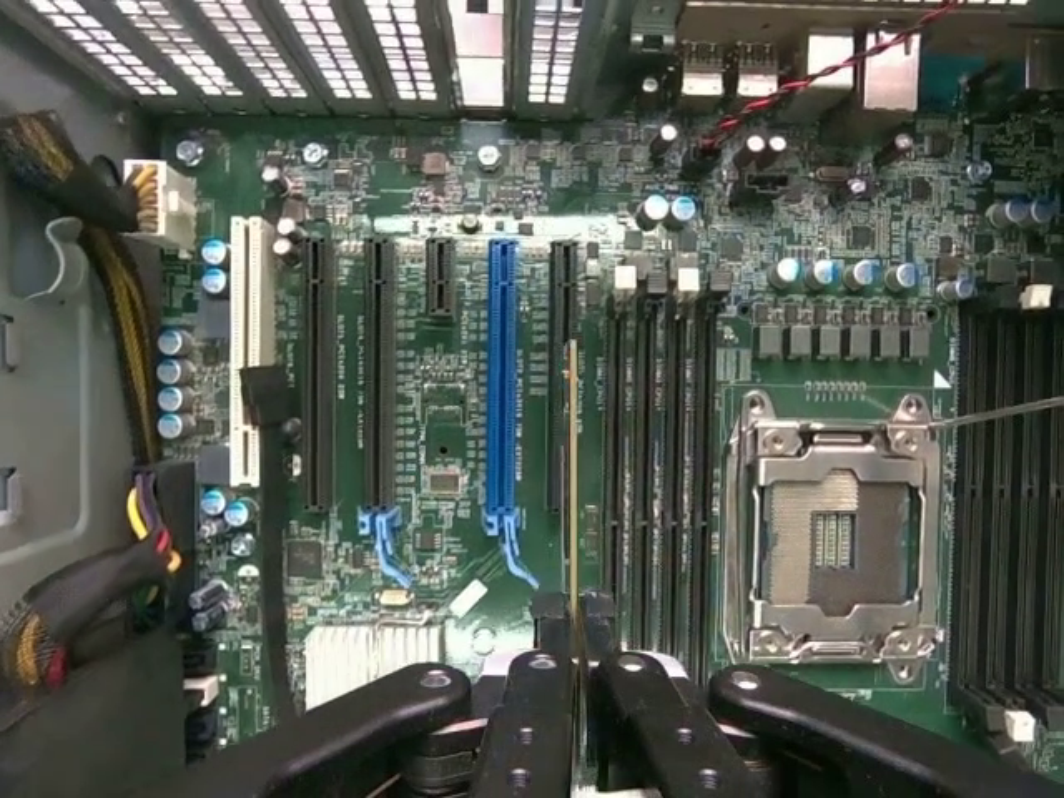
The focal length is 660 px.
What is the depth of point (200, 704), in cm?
21.4
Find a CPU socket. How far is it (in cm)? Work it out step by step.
Position in the image: (833, 502)
Endpoints: (829, 661), (834, 423)
Apparent span = sqrt((834 - 829)**2 + (661 - 423)**2) = 238 px
Actual span ~ 8.2 cm
Distance = focal length * actual span / apparent span = 660 * 8.2 / 238 = 22.7 cm
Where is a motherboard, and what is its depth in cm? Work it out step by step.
Position in the image: (682, 316)
Endpoints: (162, 432), (947, 425)
Apparent span = sqrt((947 - 162)**2 + (432 - 425)**2) = 785 px
Actual span ~ 25.9 cm
Distance = focal length * actual span / apparent span = 660 * 25.9 / 785 = 21.8 cm
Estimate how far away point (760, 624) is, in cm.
22.2
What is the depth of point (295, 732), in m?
0.09
